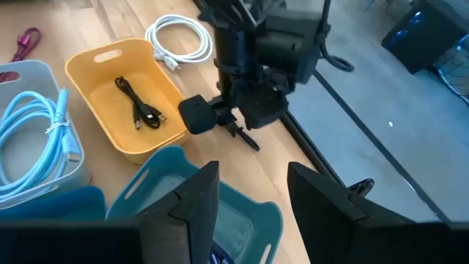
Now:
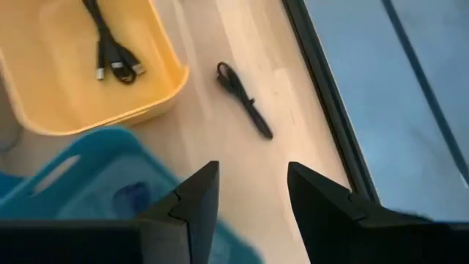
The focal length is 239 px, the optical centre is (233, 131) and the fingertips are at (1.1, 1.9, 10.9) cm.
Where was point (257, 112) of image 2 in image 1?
[246, 135]
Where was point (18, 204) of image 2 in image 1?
[119, 206]
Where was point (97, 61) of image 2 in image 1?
[133, 118]
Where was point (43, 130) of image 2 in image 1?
[125, 151]
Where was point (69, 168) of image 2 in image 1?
[143, 179]
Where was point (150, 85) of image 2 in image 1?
[170, 126]
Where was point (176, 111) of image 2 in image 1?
[192, 141]
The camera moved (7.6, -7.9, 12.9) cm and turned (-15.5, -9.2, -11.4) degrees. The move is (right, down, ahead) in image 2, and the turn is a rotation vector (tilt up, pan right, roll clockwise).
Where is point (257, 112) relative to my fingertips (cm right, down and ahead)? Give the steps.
Same point in image 1: (246, 135)
Lens distortion: small
Without the rotation = (246, 135) rotated by (15.5, 9.2, 11.4) degrees = (292, 75)
Parallax in y = 75 - 112 = -37 px
Pixels from centre = 75 - 131 = -56 px
Depth = (focal length * move down - pixels from centre * move ahead) / parallax = (239 * (-7.9) - (-56) * 12.9) / (-37) = (-1888.1 - (-722.4)) / (-37) = -1165.7 / (-37) = 31.5 cm
Right of the camera = (x - centre x) * depth / focal length = (257 - 233) * 31.5 / 239 = 3.2 cm
Down from the camera = (y - centre y) * depth / focal length = (112 - 131) * 31.5 / 239 = -2.5 cm
Offset = (right, down, depth) - fingertips = (3.2, -2.5, 31.5) - (1.1, 1.9, 10.9) = (2.1, -4.4, 20.6) cm
Between the fingers? no
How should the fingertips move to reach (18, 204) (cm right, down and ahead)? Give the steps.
Same point in image 1: (119, 206)
Lens distortion: small
Without the rotation = (119, 206) rotated by (15.5, 9.2, 11.4) degrees = (161, 119)
Parallax in x = 161 - 18 = 143 px
Pixels from centre = 161 - 233 = -72 px
Depth = (focal length * move right - pixels from centre * move ahead) / parallax = (239 * 7.6 - (-72) * 12.9) / 143 = (1816.4 - (-928.8)) / 143 = 2745.2 / 143 = 19.2 cm
Right of the camera ~ -17.5 cm
Down from the camera ~ 6.0 cm
Offset = (right, down, depth) - fingertips = (-17.5, 6.0, 19.2) - (1.1, 1.9, 10.9) = (-18.6, 4.1, 8.3) cm
Between the fingers? no
